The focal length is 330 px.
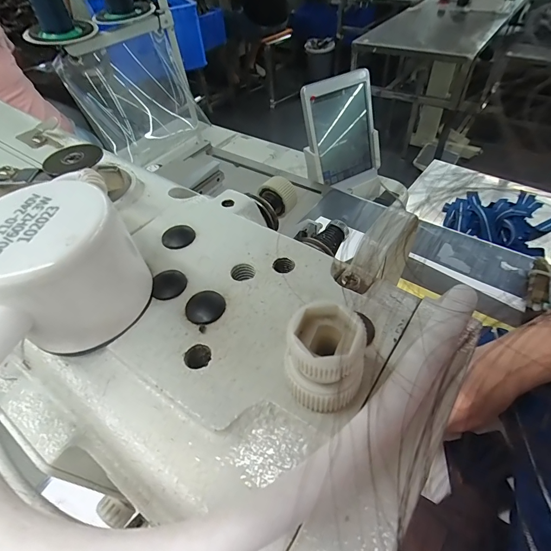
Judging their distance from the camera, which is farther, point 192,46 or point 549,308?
point 192,46

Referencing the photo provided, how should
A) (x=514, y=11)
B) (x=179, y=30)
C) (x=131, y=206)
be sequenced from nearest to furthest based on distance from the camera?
(x=131, y=206) < (x=179, y=30) < (x=514, y=11)

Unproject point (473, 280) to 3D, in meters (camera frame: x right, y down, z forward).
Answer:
(0.254, 0.006, 0.425)

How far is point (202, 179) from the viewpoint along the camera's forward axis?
54.0cm

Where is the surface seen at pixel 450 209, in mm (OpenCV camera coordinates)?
(477, -180, 901)

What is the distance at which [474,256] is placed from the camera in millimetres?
451

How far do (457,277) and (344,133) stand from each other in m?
0.37

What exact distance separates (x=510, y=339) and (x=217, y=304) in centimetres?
35.1

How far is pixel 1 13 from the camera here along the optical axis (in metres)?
1.36

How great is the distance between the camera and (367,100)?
2.100ft

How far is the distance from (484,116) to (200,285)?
2591 millimetres

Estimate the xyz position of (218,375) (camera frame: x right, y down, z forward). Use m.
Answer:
(-0.015, 0.027, 0.090)

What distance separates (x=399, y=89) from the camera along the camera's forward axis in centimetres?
149.0

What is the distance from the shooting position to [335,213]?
0.53 meters

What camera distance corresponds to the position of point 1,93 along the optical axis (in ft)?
3.08

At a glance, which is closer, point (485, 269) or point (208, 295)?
point (208, 295)

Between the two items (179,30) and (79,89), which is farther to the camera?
(179,30)

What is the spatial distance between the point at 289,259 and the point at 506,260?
0.44 m

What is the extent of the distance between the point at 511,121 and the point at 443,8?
800 millimetres

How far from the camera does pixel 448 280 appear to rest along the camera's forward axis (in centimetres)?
42.6

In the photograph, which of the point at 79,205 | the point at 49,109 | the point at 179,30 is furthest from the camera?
the point at 179,30

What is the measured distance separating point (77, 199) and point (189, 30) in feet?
4.93

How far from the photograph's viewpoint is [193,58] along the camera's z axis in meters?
1.34
